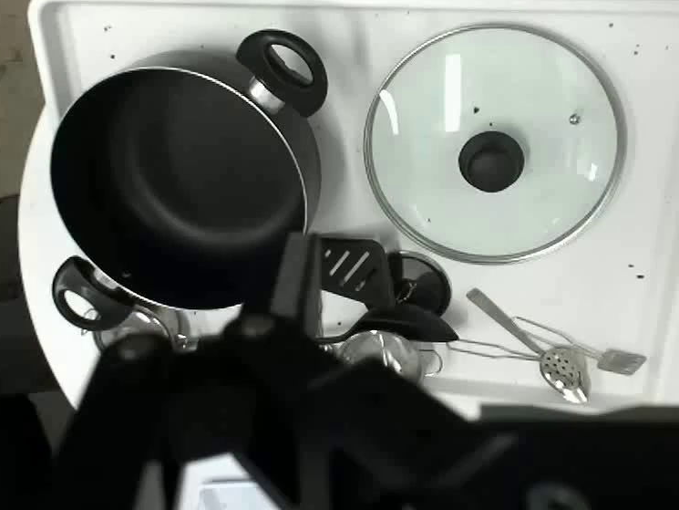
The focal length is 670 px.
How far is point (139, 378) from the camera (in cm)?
10.0
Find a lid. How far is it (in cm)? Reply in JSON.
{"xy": [495, 117], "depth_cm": 64.4}
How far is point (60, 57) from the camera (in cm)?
66.5
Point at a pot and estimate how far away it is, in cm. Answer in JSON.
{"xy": [186, 182], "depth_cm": 72.5}
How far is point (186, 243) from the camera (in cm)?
73.3
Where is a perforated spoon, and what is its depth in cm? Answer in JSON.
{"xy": [563, 369], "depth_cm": 74.2}
